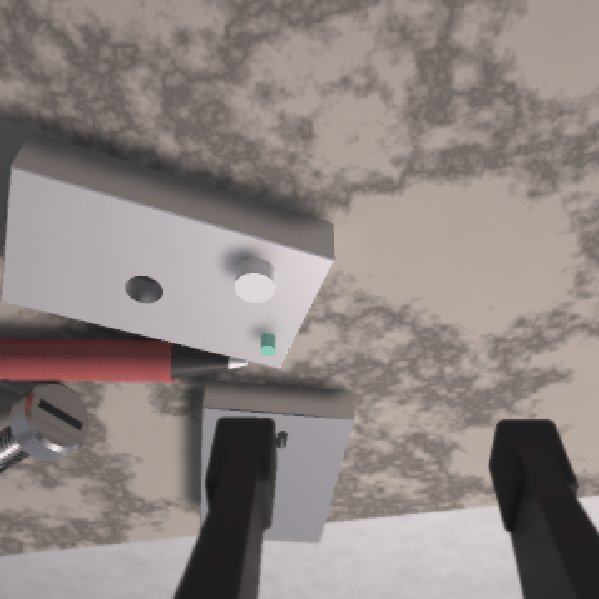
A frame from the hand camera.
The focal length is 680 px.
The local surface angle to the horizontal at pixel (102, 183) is 89 degrees.
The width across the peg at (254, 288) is 13 millimeters.
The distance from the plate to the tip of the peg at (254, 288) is 7 millimeters.
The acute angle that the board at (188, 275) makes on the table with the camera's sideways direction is 19 degrees.
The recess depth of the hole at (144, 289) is 11 millimeters.
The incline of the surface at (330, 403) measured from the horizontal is 90 degrees.
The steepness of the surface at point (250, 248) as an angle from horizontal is 1 degree.
